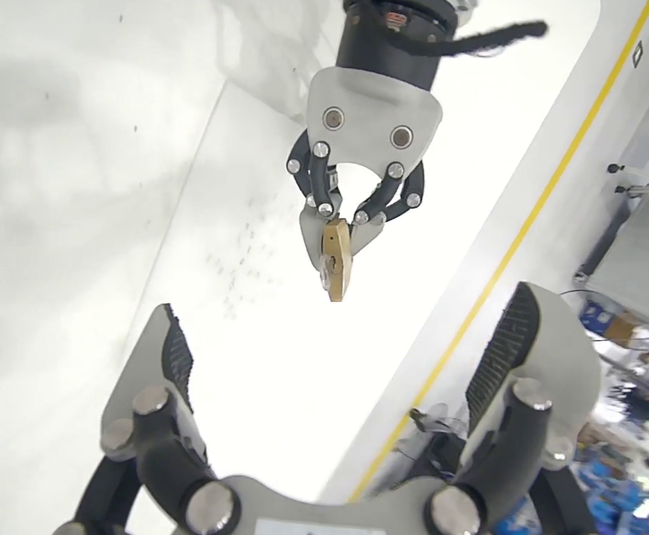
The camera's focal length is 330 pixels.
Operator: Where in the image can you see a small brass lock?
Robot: 335,261
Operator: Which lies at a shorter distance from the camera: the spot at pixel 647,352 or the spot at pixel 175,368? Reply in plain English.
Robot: That would be the spot at pixel 175,368.
